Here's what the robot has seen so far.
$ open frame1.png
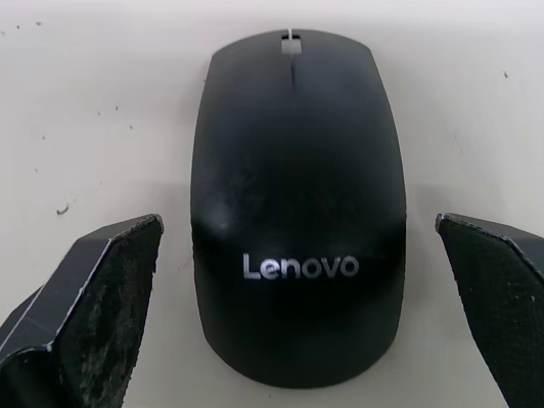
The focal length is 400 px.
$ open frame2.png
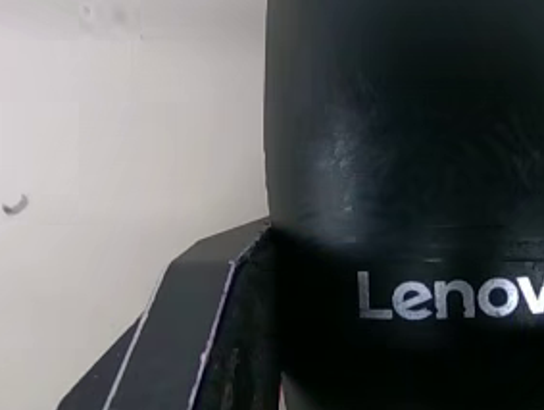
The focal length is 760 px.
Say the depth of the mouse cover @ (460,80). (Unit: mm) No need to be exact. 84 millimeters
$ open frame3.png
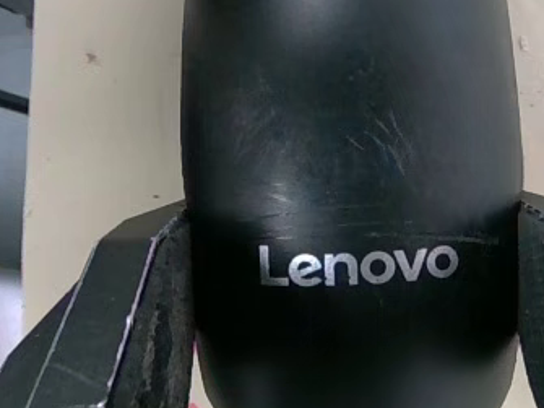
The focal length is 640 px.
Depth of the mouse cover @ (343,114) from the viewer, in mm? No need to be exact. 86 millimeters
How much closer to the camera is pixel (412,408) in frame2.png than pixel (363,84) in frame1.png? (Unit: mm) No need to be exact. 32 millimeters
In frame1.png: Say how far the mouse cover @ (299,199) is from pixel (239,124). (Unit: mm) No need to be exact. 28 millimeters
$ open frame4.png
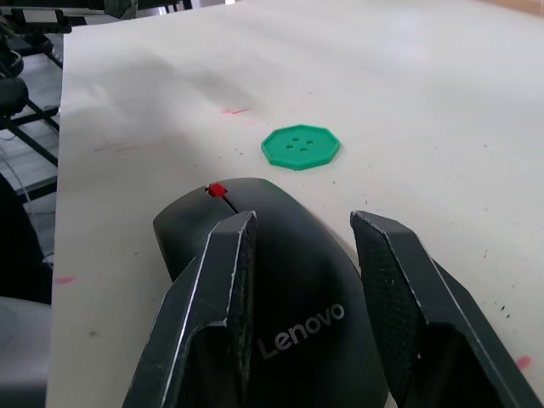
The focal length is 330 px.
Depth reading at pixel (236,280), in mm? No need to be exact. 65 millimeters
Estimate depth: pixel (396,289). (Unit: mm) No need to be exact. 67 millimeters
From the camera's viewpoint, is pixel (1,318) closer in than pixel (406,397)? no
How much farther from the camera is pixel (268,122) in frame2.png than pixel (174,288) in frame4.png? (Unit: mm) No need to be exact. 38 millimeters
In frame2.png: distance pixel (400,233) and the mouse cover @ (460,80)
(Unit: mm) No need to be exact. 20 millimeters
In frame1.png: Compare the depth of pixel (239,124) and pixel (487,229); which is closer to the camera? pixel (487,229)
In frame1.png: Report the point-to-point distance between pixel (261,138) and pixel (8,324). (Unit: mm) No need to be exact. 66 millimeters
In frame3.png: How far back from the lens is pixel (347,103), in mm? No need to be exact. 87 millimeters
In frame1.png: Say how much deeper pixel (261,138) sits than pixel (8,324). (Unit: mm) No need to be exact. 44 millimeters
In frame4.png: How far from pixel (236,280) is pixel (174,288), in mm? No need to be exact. 12 millimeters
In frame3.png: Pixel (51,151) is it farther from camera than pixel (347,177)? yes
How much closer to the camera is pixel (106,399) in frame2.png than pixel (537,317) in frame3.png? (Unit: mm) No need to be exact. 20 millimeters
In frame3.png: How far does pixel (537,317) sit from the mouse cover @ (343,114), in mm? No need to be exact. 37 millimeters
